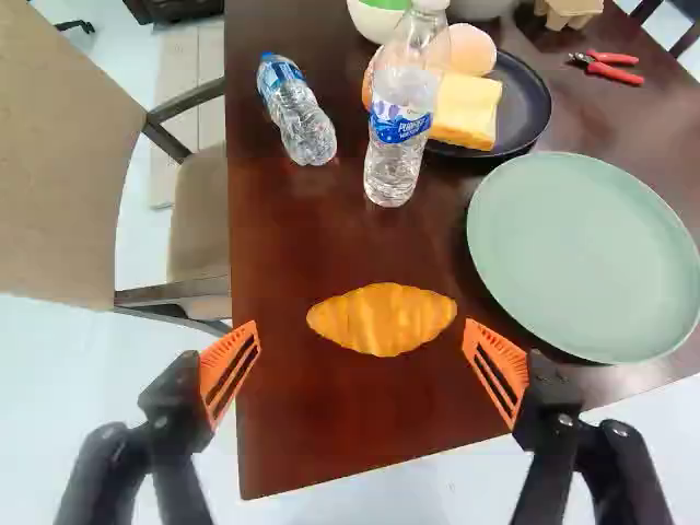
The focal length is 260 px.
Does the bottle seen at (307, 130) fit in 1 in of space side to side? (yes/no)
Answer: no
